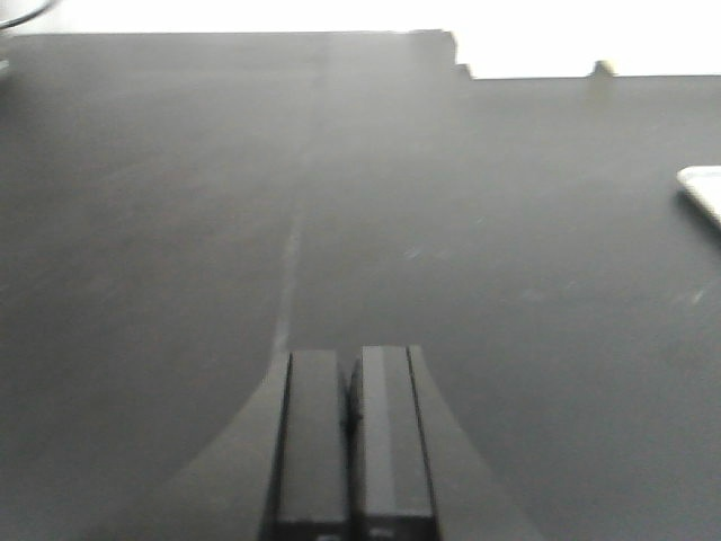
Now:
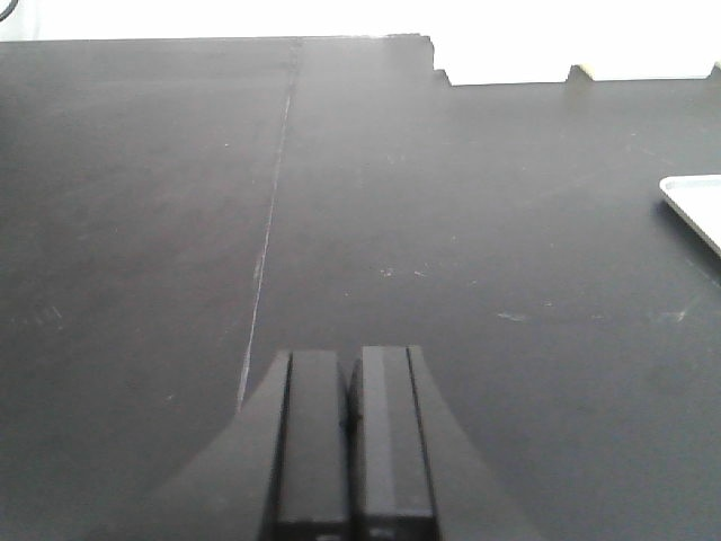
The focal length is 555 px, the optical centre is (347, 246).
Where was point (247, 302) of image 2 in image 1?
[280, 277]
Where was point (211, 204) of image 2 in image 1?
[244, 188]
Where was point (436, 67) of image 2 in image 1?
[458, 61]
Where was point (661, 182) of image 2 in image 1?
[681, 172]
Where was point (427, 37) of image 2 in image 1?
[449, 33]
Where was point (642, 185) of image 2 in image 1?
[662, 174]
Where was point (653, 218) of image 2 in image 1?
[672, 205]
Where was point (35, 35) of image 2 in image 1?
[70, 28]
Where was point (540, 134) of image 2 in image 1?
[562, 126]
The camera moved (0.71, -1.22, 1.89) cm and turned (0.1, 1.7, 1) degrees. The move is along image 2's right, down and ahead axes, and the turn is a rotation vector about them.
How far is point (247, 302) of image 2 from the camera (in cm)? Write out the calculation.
In image 1: (280, 277)
Lens distortion: small
With the camera's turn undone = (280, 277) rotated by (-0.1, -1.7, -1) degrees = (264, 279)
Shift in y = 279 − 302 = -23 px
Pixels from centre = 279 − 246 = 33 px
Depth = (focal length × move down − pixels from centre × move ahead) / shift = (555 × (-1.22) − 33 × 1.89) / (-23) = (-677.1 − 62.37) / (-23) = -739.47 / (-23) = 32.2 cm
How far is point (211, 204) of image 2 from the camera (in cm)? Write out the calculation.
In image 1: (244, 188)
Lens distortion: small
With the camera's turn undone = (244, 188) rotated by (-0.1, -1.7, -1) degrees = (226, 191)
Shift in x = 226 − 211 = 15 px
Pixels from centre = 226 − 347 = -121 px
Depth = (focal length × move right − pixels from centre × move ahead) / shift = (555 × 0.71 − (-121) × 1.89) / 15 = (394.05 − (-228.69)) / 15 = 622.74 / 15 = 41.5 cm
